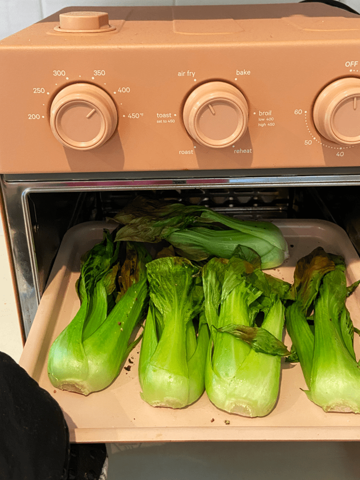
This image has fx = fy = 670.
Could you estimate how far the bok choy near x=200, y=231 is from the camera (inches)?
23.8 in.
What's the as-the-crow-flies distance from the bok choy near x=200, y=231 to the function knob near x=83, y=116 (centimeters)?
19.8 cm.
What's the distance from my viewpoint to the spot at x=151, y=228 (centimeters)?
59.7 cm.
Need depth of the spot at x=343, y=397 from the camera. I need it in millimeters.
468 mm.
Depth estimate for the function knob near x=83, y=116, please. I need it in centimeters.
44.0 cm.
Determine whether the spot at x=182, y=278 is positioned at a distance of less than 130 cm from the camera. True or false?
True.
